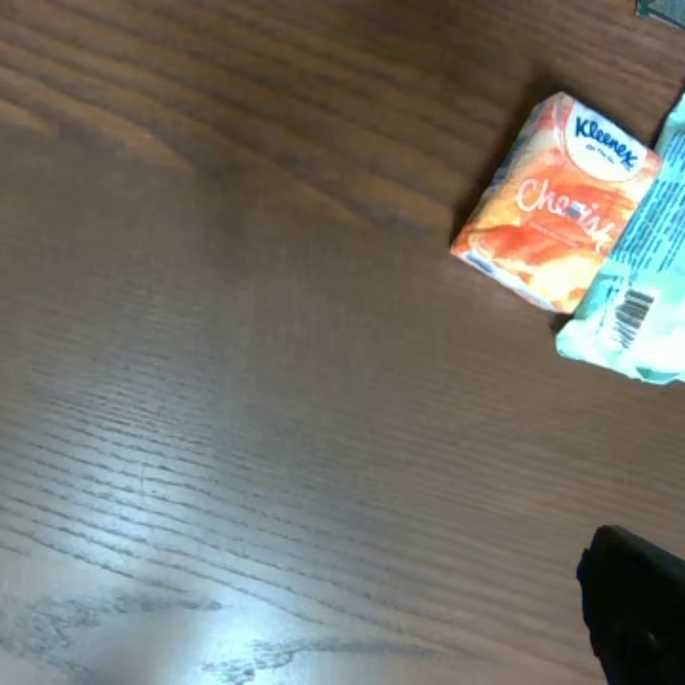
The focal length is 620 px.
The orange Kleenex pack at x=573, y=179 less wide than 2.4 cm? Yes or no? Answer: No.
